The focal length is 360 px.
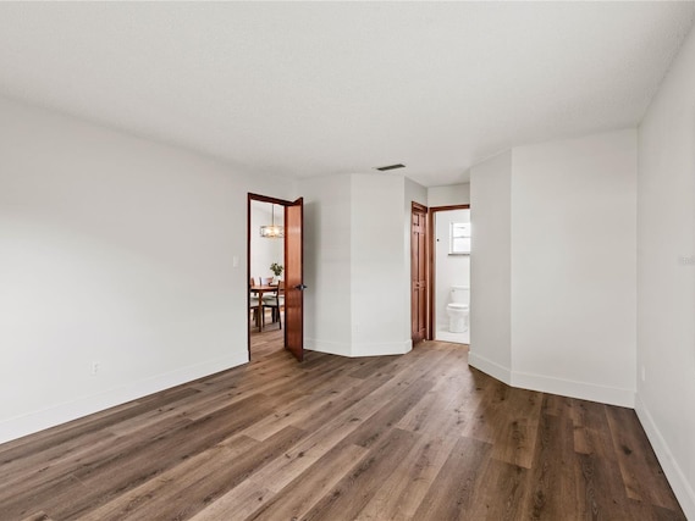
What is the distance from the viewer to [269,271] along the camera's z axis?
9.65 meters

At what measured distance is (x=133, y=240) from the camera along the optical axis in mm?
3378

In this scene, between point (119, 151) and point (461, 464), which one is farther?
point (119, 151)

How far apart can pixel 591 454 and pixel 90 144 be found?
453cm

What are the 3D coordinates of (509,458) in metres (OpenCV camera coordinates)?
(1.06, 1.30, 2.44)

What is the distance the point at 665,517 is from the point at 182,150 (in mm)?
4586

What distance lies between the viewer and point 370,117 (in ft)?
9.88

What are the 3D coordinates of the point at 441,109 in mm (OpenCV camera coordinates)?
(724, -1176, 2858)

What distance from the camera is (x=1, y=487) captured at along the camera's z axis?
79.8 inches

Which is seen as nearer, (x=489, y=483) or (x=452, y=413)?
(x=489, y=483)

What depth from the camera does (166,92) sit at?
2505 millimetres

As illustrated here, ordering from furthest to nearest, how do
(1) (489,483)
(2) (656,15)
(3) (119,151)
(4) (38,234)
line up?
1. (3) (119,151)
2. (4) (38,234)
3. (1) (489,483)
4. (2) (656,15)

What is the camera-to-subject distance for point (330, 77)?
7.67ft

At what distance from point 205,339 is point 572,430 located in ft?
11.7

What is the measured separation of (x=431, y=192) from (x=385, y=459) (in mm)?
4396

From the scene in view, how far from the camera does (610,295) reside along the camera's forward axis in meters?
3.41

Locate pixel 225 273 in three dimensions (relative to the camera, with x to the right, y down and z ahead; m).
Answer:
(-1.48, 0.16, 4.33)

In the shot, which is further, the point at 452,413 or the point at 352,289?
the point at 352,289

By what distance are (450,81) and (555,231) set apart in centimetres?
202

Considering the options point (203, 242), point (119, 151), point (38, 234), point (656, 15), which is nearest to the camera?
point (656, 15)

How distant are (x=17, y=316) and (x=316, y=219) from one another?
3460mm

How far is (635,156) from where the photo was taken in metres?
3.33

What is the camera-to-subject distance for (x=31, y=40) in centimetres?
190
